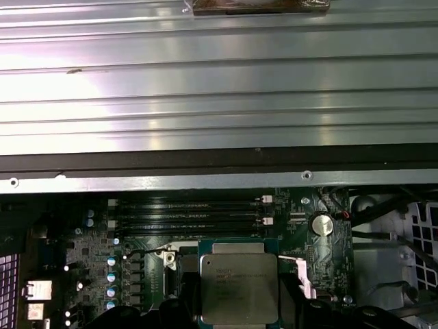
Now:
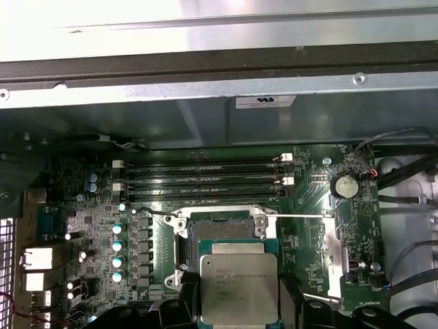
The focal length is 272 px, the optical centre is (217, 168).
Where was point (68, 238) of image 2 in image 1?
[66, 269]
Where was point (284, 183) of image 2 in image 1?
[264, 223]
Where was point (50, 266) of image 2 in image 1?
[49, 297]
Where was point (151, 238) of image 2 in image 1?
[143, 270]
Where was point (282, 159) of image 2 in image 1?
[263, 200]
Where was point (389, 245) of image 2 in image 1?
[362, 278]
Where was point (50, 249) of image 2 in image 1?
[50, 282]
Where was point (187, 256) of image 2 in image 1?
[175, 287]
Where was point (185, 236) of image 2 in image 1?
[174, 268]
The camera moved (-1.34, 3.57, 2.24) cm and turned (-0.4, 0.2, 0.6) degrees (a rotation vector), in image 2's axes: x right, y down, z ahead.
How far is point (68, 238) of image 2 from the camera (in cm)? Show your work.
Same point in image 1: (66, 269)
Lens distortion: small
Without the rotation = (66, 269) rotated by (0.4, -0.2, -0.6) degrees = (66, 269)
Parallax in y = 269 - 238 = 31 px
Pixels from centre = 269 - 168 = 101 px
Depth = (focal length * move down - pixels from centre * move ahead) / parallax = (272 * 3.57 - 101 * 2.24) / 31 = (971.04 - 226.24) / 31 = 744.8 / 31 = 24.0 cm
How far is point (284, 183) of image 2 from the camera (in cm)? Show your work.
Same point in image 1: (264, 223)
Lens distortion: small
Without the rotation = (264, 223) rotated by (0.4, -0.2, -0.6) degrees = (264, 221)
Parallax in y = 221 - 183 = 38 px
Pixels from centre = 221 - 168 = 53 px
Depth = (focal length * move down - pixels from centre * move ahead) / parallax = (272 * 3.57 - 53 * 2.24) / 38 = (971.04 - 118.72) / 38 = 852.32 / 38 = 22.4 cm
